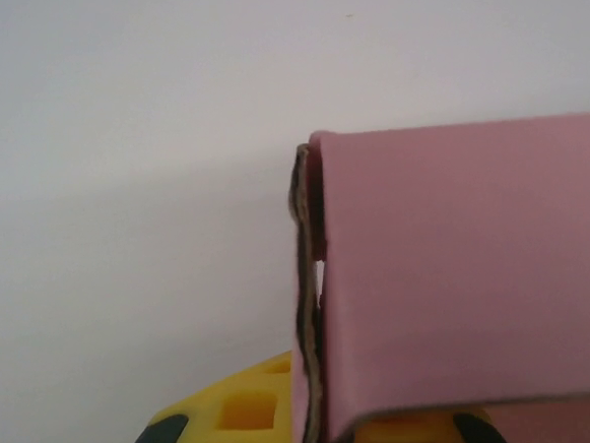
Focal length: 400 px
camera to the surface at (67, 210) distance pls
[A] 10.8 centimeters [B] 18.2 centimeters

[B]

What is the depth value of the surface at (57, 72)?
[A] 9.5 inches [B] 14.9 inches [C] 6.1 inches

[A]

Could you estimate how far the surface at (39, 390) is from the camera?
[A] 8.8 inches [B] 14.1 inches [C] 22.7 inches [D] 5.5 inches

[D]

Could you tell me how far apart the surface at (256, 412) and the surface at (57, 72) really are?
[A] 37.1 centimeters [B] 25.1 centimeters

[B]

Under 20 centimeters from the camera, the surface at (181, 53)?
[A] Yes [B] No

[B]

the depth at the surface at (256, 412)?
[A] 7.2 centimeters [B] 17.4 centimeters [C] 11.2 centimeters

[A]

